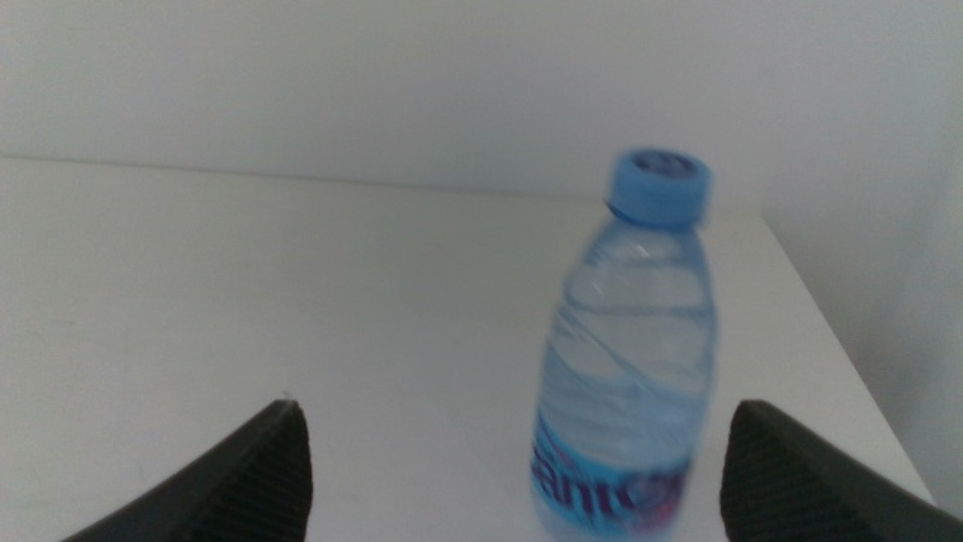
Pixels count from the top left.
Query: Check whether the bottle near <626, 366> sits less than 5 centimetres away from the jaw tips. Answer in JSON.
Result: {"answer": false}
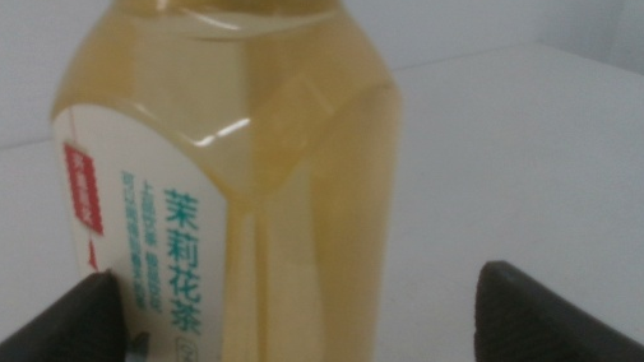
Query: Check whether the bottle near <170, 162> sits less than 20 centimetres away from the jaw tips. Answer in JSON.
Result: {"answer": true}
